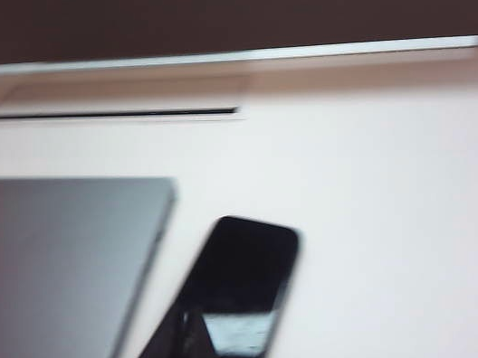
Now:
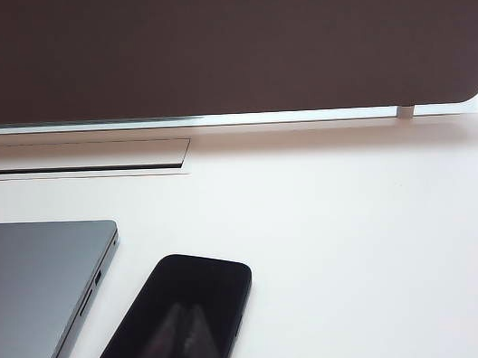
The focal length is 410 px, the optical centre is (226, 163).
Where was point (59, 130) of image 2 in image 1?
[117, 66]
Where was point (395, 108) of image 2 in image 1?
[477, 38]
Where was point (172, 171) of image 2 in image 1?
[229, 116]
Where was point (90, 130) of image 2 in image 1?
[146, 66]
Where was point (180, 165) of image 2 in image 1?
[238, 110]
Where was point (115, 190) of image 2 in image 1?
[172, 138]
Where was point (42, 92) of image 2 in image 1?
[97, 30]
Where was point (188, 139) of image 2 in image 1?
[244, 77]
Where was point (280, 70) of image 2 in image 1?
out of view
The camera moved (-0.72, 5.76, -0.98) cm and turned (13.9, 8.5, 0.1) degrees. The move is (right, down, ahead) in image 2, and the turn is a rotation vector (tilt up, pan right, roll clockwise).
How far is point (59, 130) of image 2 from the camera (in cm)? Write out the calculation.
In image 1: (117, 66)
Lens distortion: small
Corrected for the turn = (117, 66) rotated by (-13.9, -8.5, -0.1) degrees = (52, 165)
Disparity in y = 165 − 130 = 35 px
Pixels from centre = 165 − 163 = 2 px
Depth = (focal length × move down − pixels from centre × move ahead) ÷ disparity = (410 × 5.76 − 2 × (-0.98)) ÷ 35 = (2361.6 − (-1.96)) ÷ 35 = 2363.56 ÷ 35 = 67.5 cm
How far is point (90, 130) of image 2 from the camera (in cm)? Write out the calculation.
In image 1: (146, 66)
Lens distortion: small
Corrected for the turn = (146, 66) rotated by (-13.9, -8.5, -0.1) degrees = (83, 166)
Disparity in y = 166 − 130 = 36 px
Pixels from centre = 166 − 163 = 3 px
Depth = (focal length × move down − pixels from centre × move ahead) ÷ disparity = (410 × 5.76 − 3 × (-0.98)) ÷ 36 = (2361.6 − (-2.94)) ÷ 36 = 2364.54 ÷ 36 = 65.7 cm
